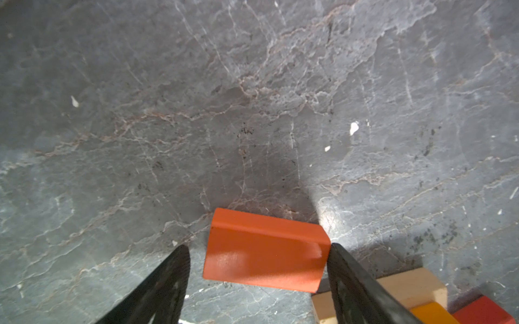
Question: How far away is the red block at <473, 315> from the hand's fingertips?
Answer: Estimated at 15.2 centimeters.

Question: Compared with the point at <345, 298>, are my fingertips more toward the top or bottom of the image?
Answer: The fingertips are closer to the top edge than the point at <345, 298>.

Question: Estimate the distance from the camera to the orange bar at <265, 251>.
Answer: Somewhere near 8.7 centimeters.

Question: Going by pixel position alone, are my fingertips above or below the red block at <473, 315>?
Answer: The fingertips appear above the red block at <473, 315> in the image.

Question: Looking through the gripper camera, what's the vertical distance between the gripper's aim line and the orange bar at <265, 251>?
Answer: 0.9 centimeters up in the wrist view.

